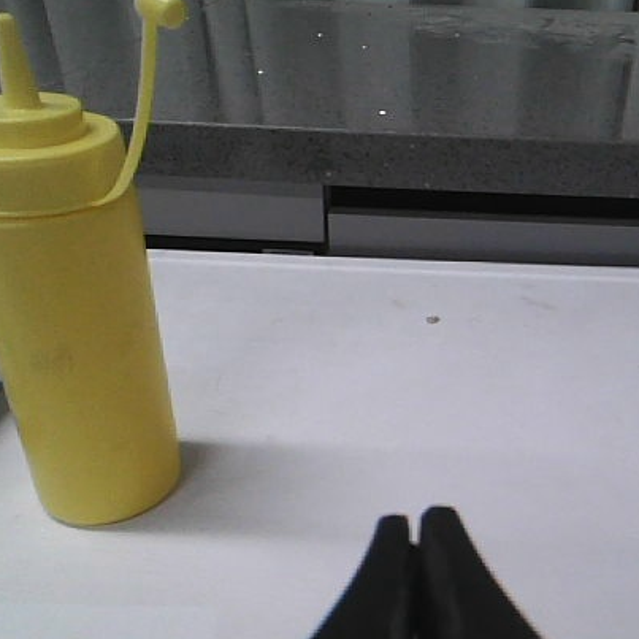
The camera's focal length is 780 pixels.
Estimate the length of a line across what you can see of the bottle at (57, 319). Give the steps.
Real size ≈ 17.3 cm
Endpoints: (55, 517), (60, 94)
Apparent size = √((60 - 55)² + (517 - 94)²) = 423 px
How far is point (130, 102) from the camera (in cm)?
56.7
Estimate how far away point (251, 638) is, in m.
0.292
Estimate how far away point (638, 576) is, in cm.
32.2
